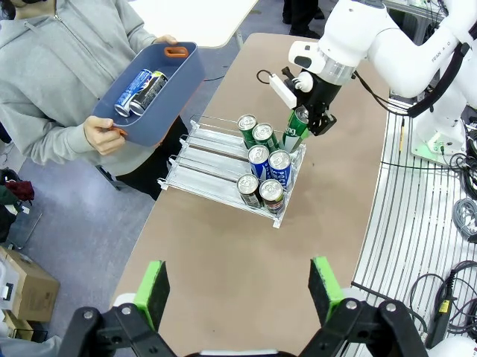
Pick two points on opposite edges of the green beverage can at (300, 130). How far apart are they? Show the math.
Physical size ≈ 5.2 cm
Opposite edges: (288, 126), (308, 133)
Apparent size = √((308 - 288)² + (133 - 126)²) = 21 px
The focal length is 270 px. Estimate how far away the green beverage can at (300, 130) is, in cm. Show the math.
Depth = focal length × physical size / apparent size = 270 × 5.2 / 21 = 66.9 cm
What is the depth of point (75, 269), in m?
1.729
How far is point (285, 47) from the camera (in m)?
0.965
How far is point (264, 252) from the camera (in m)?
0.664
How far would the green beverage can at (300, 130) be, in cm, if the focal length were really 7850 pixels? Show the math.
Depth = focal length × physical size / apparent size = 7850 × 5.2 / 21 = 1943.8 cm
